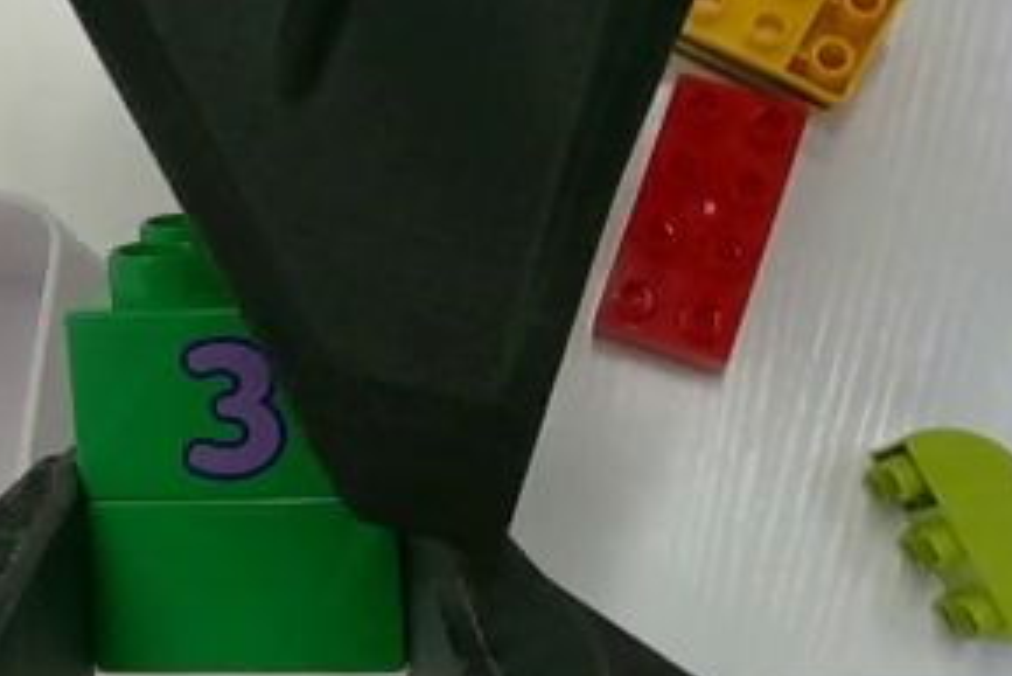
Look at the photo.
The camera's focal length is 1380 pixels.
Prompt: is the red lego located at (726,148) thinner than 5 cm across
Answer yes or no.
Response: Yes.

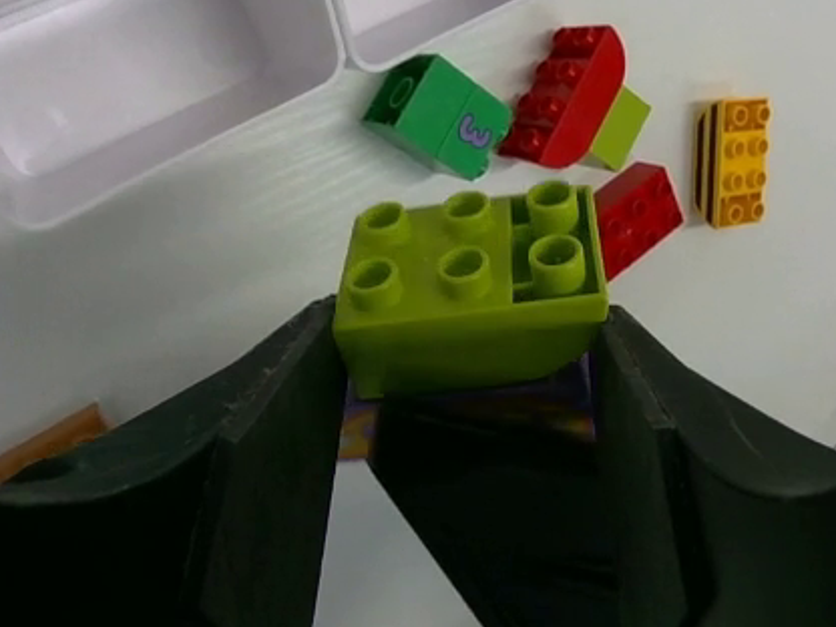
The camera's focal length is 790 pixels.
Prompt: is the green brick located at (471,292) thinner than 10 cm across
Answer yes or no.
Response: Yes.

